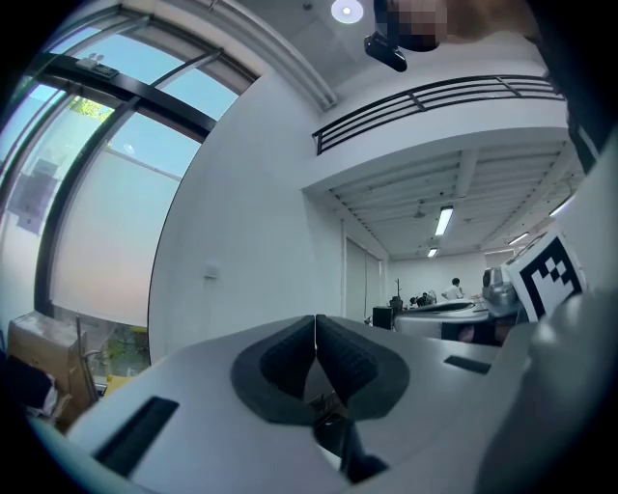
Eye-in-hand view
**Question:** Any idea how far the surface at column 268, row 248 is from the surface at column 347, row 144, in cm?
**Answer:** 145.1 cm

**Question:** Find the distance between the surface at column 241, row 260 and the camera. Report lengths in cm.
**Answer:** 104.7 cm

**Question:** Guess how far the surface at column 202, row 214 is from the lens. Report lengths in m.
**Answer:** 0.842 m

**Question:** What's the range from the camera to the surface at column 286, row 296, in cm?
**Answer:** 133.3 cm

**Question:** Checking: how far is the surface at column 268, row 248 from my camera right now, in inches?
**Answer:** 49.7 in

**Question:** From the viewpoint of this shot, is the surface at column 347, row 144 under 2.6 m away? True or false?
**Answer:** True

